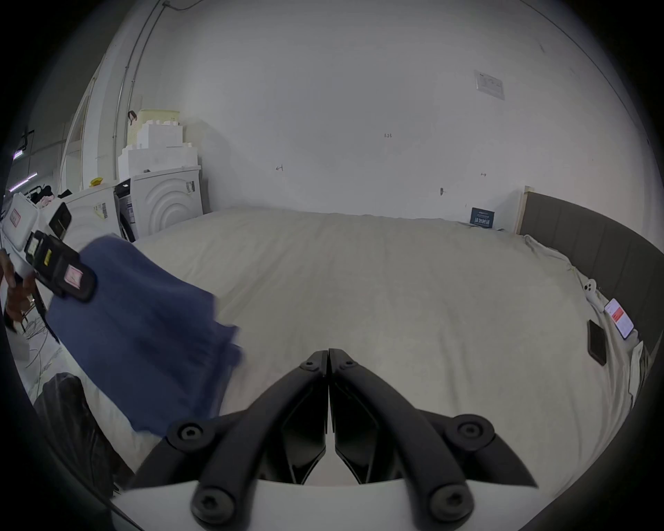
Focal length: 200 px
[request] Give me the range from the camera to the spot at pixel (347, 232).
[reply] Estimated at 0.679 m.
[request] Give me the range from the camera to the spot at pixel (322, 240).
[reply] Estimated at 0.597 m.
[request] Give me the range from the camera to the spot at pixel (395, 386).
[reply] Estimated at 0.193 m.
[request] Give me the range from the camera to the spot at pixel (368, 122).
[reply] Estimated at 0.893 m.
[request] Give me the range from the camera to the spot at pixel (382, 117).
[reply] Estimated at 0.864 m.
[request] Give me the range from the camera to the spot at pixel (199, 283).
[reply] Estimated at 0.360 m.
